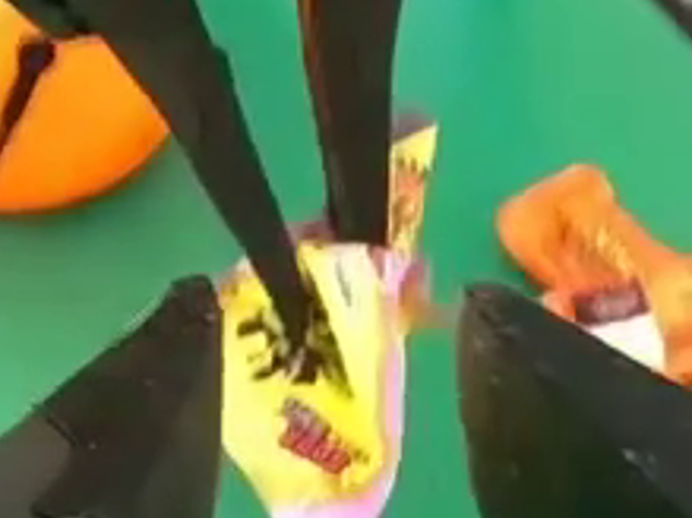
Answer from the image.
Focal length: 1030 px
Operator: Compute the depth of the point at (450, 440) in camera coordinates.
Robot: 39.5 centimetres
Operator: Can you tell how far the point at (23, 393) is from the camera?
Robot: 41.7 centimetres
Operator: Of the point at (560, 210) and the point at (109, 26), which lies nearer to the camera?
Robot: the point at (109, 26)
